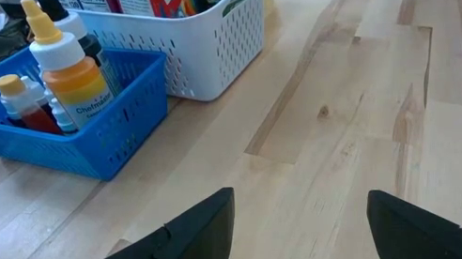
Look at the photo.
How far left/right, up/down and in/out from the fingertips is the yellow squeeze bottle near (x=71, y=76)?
The TCP reaches the yellow squeeze bottle near (x=71, y=76) after a tool-frame translation of 5.7 inches to the left, 1.3 inches up and 4.3 inches forward.
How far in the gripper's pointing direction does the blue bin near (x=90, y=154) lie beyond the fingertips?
Measured along the approach axis, the fingertips are short of the blue bin near (x=90, y=154) by 3.7 inches.
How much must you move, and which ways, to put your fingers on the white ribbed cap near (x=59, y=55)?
Using the gripper's own axes, the move from the fingertips to the white ribbed cap near (x=59, y=55) is 5.8 inches to the left, 1.8 inches up and 4.1 inches forward.
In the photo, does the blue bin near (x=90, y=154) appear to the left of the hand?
Yes
